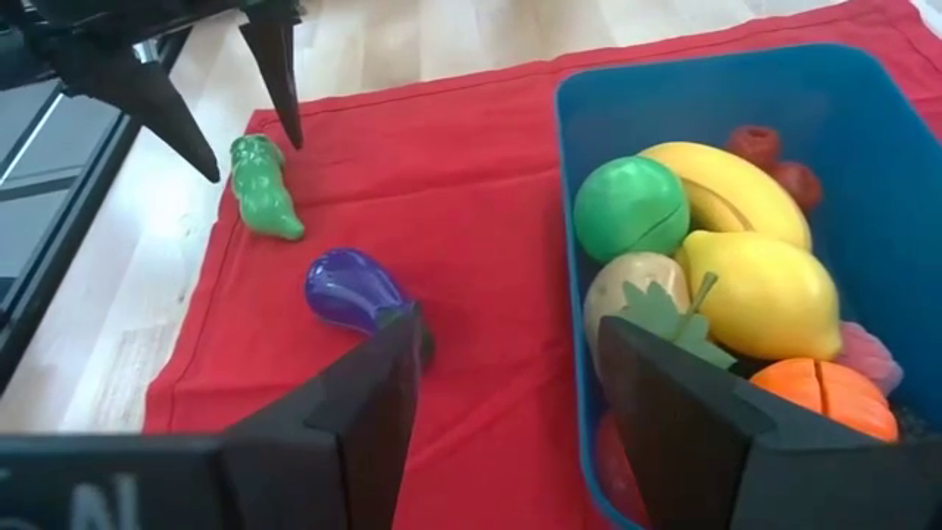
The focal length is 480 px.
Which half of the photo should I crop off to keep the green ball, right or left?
left
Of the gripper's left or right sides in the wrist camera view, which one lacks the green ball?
left
